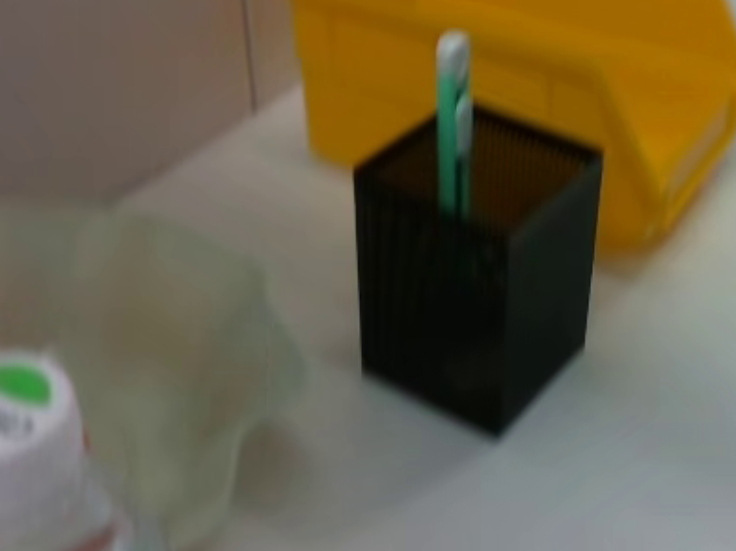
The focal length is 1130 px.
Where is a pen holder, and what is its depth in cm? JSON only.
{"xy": [472, 304], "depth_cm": 42.6}
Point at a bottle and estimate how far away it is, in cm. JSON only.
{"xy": [38, 524], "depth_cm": 22.9}
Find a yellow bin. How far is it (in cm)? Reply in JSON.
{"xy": [604, 40], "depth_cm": 64.0}
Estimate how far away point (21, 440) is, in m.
0.220
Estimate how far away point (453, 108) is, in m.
0.455
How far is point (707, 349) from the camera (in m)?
0.511
